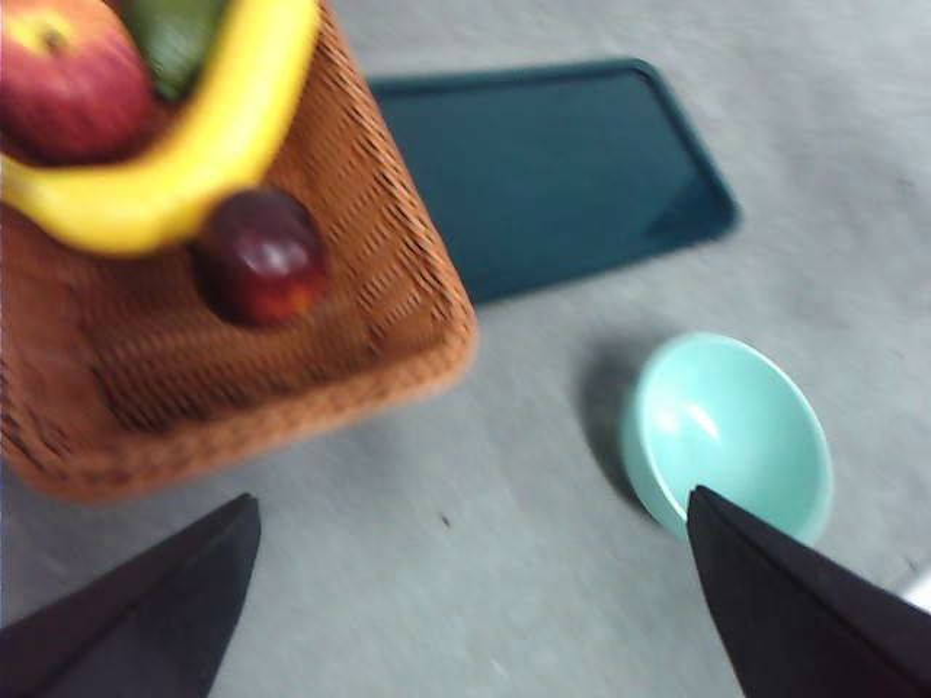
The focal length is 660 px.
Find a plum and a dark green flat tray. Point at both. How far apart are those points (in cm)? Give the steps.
Plum: pixel (262, 258), depth ≈ 28.7 cm
Dark green flat tray: pixel (546, 169), depth ≈ 45.4 cm
Difference in the image plane ≈ 16.4 cm
Depth difference = 45.4 - 28.7 = 16.7 cm
Distance = √(difference in the image plane² + depth difference²) = √(16.4² + 16.7²) = 23.4 cm
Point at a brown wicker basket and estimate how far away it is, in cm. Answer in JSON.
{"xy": [371, 291], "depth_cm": 35.0}
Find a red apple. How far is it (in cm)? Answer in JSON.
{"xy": [70, 80], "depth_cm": 27.8}
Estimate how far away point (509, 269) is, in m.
0.410
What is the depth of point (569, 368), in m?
0.404
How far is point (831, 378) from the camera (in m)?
0.479
